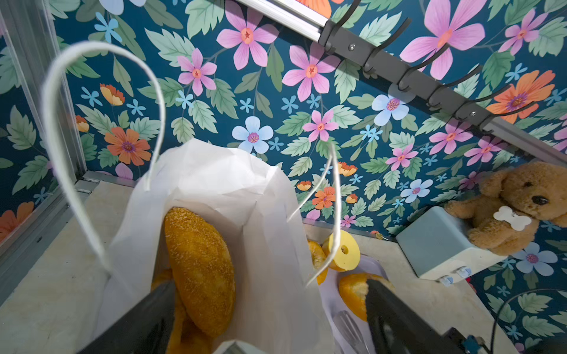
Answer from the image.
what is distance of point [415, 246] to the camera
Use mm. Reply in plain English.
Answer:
About 606 millimetres.
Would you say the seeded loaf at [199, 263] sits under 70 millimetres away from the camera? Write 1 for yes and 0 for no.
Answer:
0
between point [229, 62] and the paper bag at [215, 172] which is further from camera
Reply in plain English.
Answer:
Point [229, 62] is farther.
